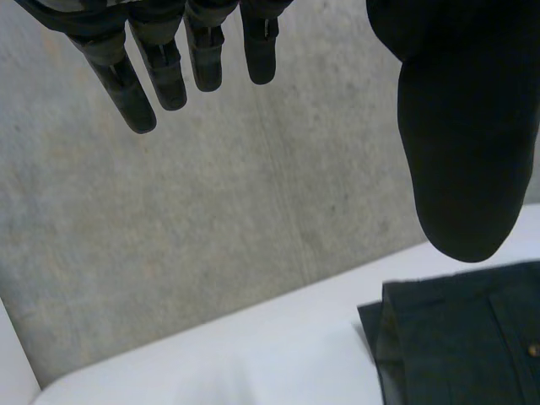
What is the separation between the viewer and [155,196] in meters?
0.654

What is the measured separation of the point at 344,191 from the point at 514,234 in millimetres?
379

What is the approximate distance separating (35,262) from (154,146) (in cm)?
31.1

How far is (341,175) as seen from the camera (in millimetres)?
742

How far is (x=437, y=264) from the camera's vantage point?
675mm

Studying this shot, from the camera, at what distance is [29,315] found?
24.54 inches

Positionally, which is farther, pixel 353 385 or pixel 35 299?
pixel 35 299

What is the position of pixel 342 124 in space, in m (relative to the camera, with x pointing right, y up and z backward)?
(0.157, 0.178, -0.729)

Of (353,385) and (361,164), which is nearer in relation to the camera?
(353,385)

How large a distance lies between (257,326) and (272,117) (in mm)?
420

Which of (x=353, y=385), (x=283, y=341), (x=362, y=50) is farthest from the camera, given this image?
(x=362, y=50)

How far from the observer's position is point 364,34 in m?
0.719

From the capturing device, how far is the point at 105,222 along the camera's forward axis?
63.7 centimetres

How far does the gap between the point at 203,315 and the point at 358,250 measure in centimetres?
37.5

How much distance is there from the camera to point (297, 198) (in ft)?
2.374

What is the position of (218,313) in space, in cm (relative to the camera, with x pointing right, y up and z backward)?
(-11.1, -23.1, -70.7)

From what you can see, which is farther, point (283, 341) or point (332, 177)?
point (332, 177)

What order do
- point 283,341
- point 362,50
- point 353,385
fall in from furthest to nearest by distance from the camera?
point 362,50, point 283,341, point 353,385

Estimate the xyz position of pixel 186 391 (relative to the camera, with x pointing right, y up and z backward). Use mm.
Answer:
(-126, -281, -494)

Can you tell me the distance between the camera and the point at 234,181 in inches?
27.06

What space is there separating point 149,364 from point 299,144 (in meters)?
0.519

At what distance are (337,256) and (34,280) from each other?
61.5 centimetres

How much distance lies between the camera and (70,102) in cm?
59.9
